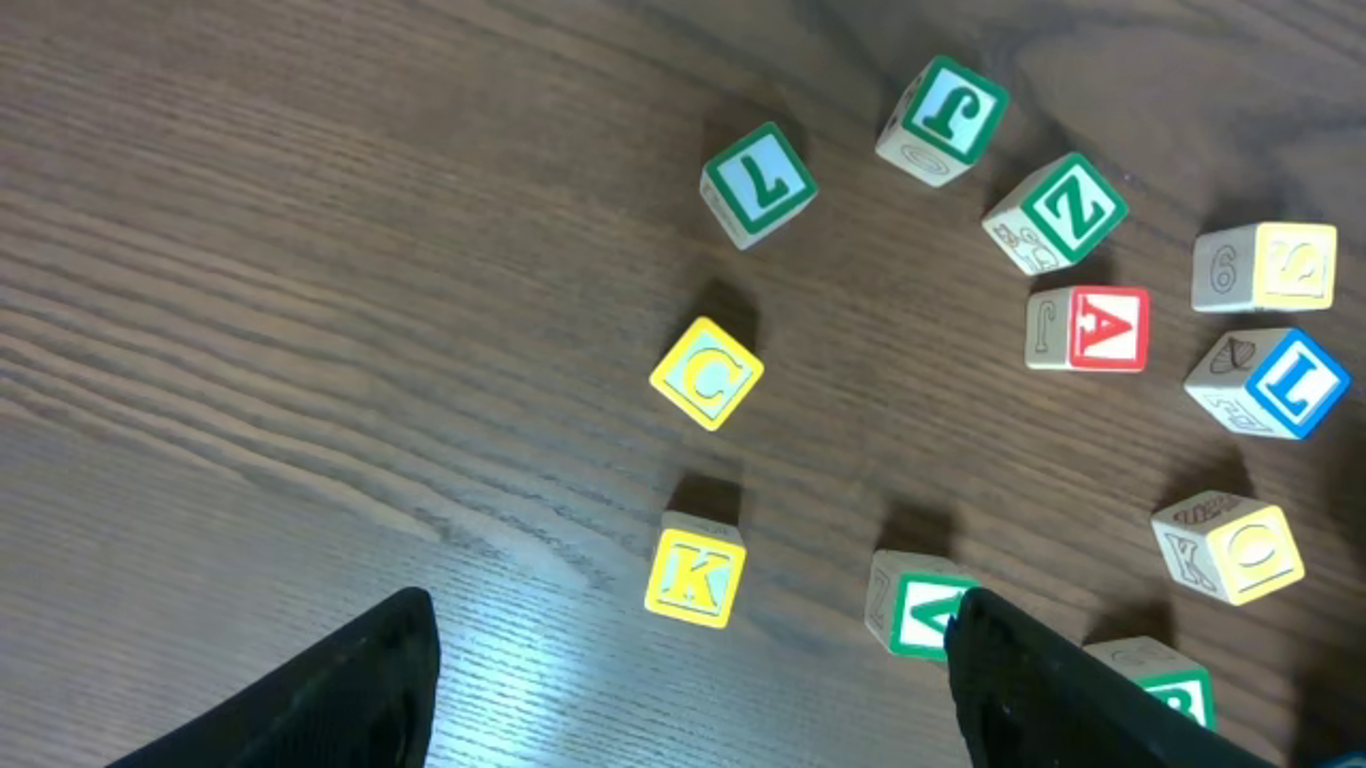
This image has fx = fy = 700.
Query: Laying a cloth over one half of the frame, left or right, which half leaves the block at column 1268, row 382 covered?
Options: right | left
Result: right
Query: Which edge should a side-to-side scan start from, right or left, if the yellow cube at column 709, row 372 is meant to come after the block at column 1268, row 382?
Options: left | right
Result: right
